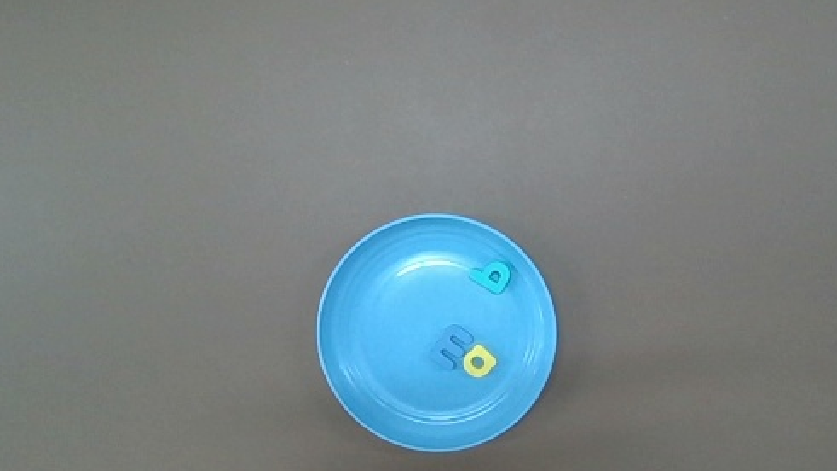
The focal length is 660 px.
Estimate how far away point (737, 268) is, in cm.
56.0
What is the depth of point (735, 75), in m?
0.55
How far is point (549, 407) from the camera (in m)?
0.57
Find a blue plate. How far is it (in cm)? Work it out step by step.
Pixel: (435, 326)
Endpoints: (352, 249), (521, 418)
Size in pixels = sqrt((521 - 352)^2 + (418 - 249)^2) = 239 px
Actual size ≈ 19.6 cm
Depth = focal length * actual size / size in pixels = 660 * 19.6 / 239 = 54.1 cm
